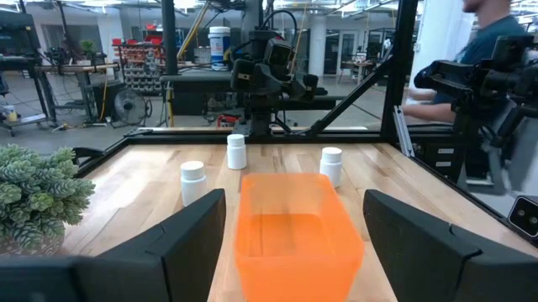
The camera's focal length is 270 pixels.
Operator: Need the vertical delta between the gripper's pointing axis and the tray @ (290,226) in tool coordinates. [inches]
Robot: down by 7.2 inches
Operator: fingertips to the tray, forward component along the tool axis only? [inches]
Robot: about 9.6 inches
